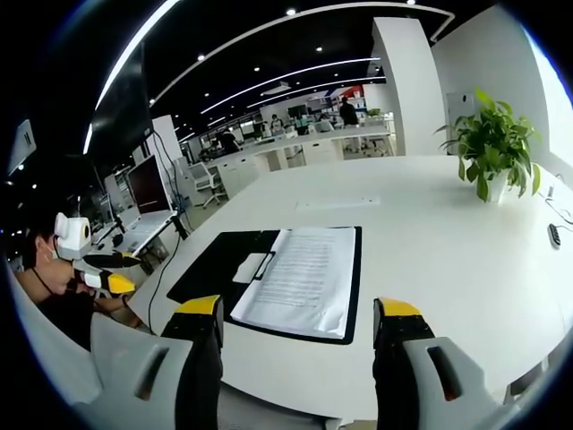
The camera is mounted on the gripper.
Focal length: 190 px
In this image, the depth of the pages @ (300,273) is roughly 38 centimeters.
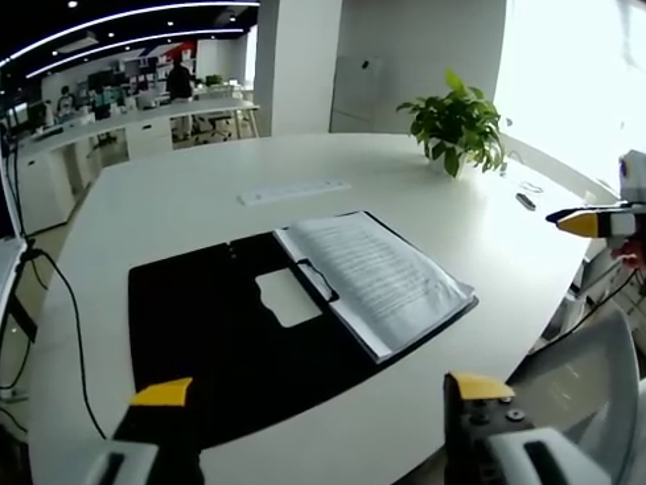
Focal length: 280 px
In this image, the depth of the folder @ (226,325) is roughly 33 centimeters.
